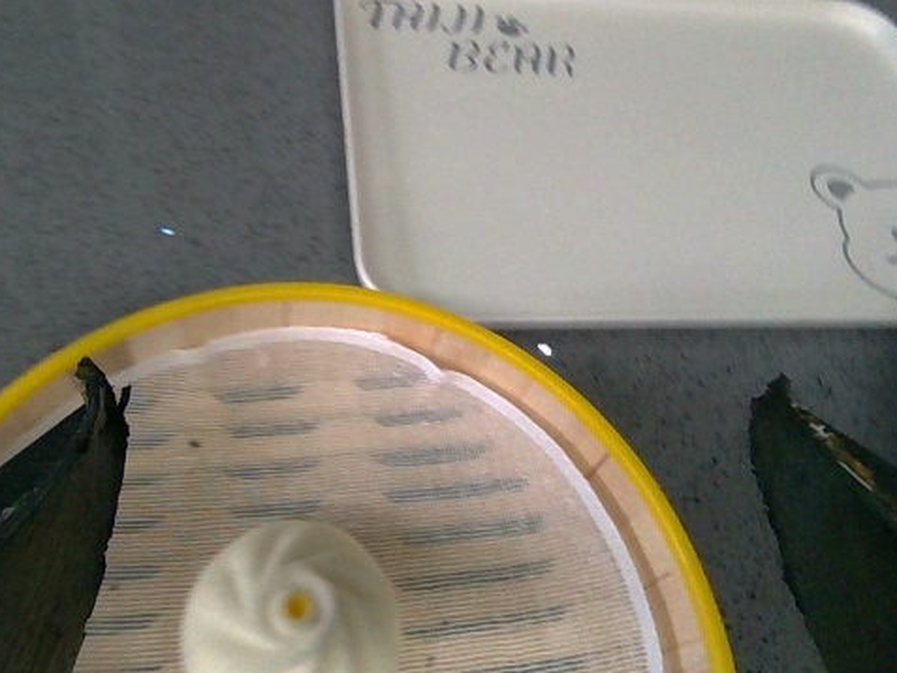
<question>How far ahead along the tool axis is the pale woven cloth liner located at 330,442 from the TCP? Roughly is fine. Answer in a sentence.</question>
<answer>The approach-axis offset between the TCP and the pale woven cloth liner located at 330,442 is 4 inches.</answer>
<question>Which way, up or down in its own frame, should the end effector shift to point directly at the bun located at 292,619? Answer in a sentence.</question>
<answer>In gripper coordinates, the vertical direction toward the bun located at 292,619 is down.</answer>
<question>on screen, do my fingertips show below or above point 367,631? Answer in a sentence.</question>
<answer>In the photo, the fingertips are above point 367,631.</answer>
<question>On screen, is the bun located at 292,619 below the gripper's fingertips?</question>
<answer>Yes.</answer>
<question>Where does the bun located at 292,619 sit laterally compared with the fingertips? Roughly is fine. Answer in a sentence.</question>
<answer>Compared with the fingertips, the bun located at 292,619 sits off to the side by 1 inch left.</answer>
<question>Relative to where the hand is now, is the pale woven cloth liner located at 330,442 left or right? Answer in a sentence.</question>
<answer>Measured against the claw, the pale woven cloth liner located at 330,442 lies left.</answer>
